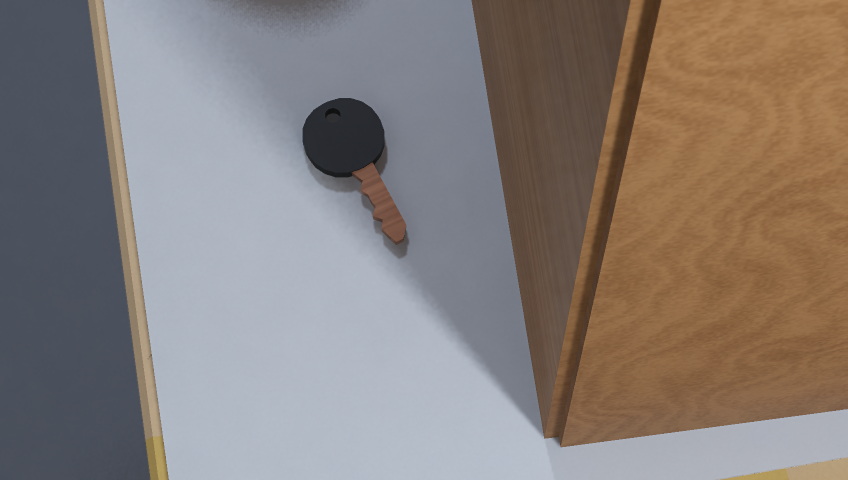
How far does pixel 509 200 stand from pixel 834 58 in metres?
0.20

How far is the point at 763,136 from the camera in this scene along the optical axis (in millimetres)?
341

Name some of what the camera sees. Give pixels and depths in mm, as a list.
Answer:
- key (353, 155): 522 mm

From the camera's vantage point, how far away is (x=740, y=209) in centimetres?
37.0

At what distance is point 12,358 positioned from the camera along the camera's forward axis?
1264 millimetres

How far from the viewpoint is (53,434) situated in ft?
4.09

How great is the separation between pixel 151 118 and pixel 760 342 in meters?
0.17

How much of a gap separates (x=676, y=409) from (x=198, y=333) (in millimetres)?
117

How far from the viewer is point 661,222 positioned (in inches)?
14.60

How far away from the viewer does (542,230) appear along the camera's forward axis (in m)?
0.45

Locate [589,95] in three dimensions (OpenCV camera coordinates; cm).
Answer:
(2.8, -2.4, 34.9)

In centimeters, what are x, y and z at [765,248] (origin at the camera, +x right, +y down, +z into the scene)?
(6.3, 0.2, 39.0)

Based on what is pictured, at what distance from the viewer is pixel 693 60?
1.021ft

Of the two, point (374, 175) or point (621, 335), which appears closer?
point (621, 335)

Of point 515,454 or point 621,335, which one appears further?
point 515,454

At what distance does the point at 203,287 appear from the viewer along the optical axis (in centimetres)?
51.2

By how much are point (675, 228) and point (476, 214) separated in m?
0.15

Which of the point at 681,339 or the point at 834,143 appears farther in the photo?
the point at 681,339
